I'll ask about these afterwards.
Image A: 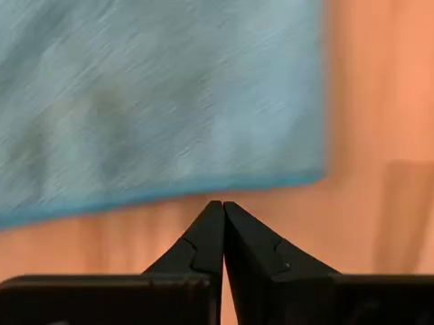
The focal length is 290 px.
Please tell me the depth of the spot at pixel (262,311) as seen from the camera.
64 millimetres
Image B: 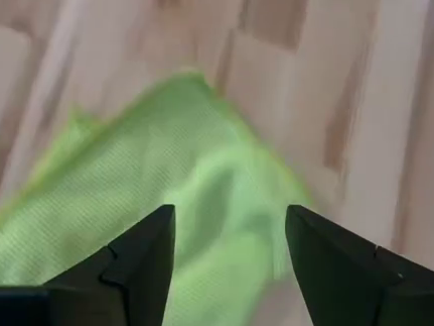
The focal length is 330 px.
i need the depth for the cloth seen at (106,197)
163 millimetres
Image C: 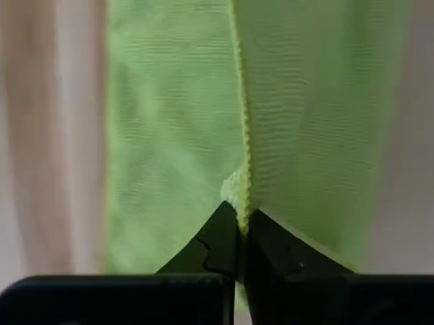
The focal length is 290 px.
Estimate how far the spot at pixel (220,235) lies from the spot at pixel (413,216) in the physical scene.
138 millimetres
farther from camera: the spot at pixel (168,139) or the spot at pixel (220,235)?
The spot at pixel (168,139)
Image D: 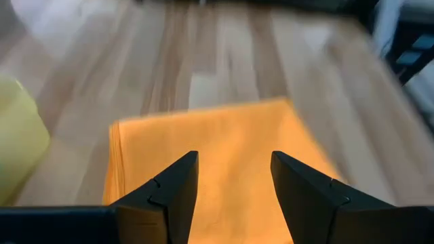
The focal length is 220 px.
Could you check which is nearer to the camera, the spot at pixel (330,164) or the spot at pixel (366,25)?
The spot at pixel (330,164)
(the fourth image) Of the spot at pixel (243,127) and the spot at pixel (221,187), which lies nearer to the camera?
The spot at pixel (221,187)
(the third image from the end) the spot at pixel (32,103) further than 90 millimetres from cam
Yes
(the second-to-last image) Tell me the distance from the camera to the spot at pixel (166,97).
178 millimetres
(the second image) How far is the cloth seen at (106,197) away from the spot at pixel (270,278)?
99 millimetres
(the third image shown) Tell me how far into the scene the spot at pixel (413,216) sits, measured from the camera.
161 millimetres
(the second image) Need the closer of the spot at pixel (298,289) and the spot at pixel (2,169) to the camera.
The spot at pixel (2,169)
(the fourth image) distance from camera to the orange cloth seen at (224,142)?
239 millimetres
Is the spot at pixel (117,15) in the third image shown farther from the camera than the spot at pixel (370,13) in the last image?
No
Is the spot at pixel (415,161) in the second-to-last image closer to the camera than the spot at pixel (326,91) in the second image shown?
Yes
